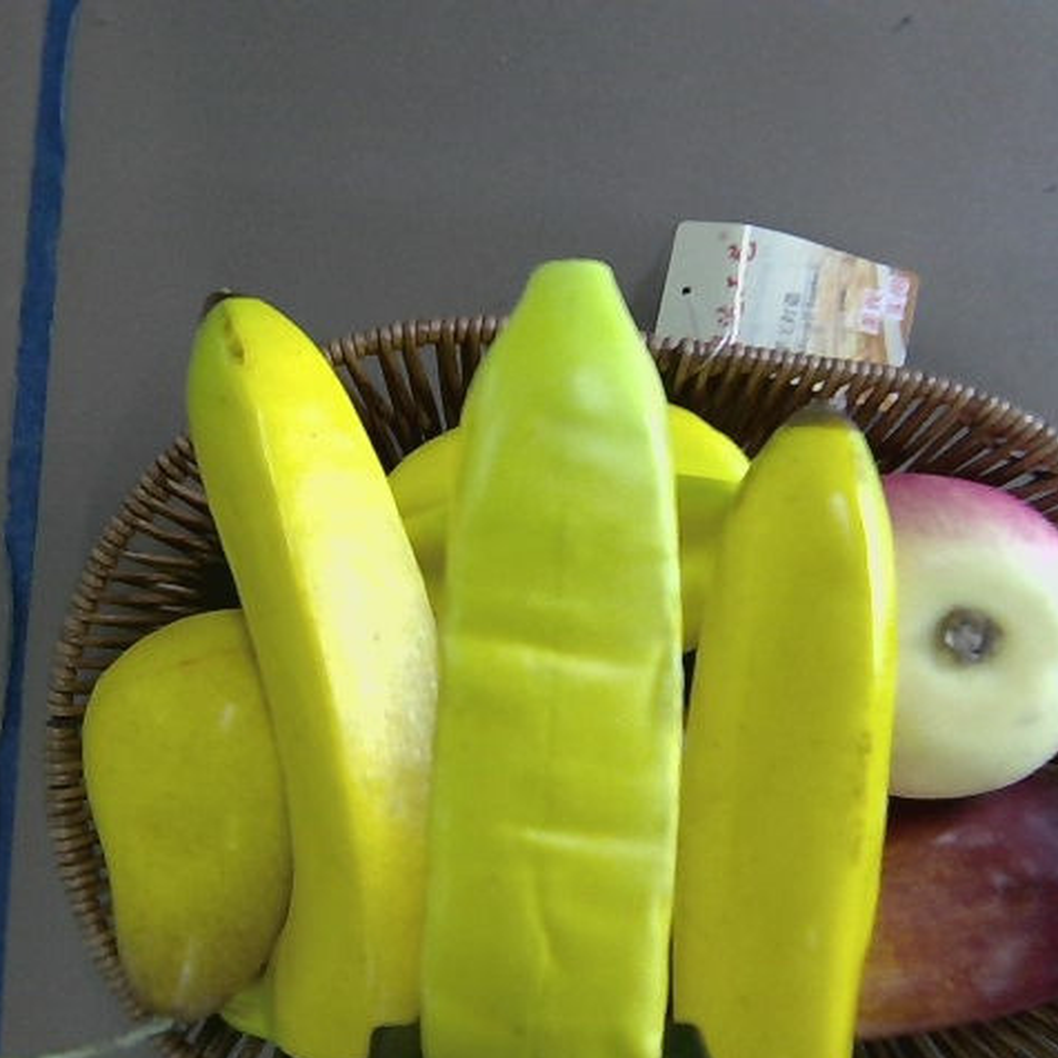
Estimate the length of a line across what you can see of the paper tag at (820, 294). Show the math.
Real span ~ 7.3 cm
Endpoints: (666, 276), (914, 305)
Span in the image = sqrt((914 - 666)**2 + (305 - 276)**2) = 250 px
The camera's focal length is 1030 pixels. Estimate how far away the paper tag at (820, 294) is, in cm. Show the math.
Distance from the camera = focal length * real span / span in the image = 1030 * 7.3 / 250 = 30.1 cm
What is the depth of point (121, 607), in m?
0.28
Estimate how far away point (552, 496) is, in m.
0.13
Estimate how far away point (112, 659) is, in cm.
27.5
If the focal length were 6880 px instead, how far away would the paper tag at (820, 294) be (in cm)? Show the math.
Distance from the camera = focal length * real span / span in the image = 6880 * 7.3 / 250 = 200.9 cm
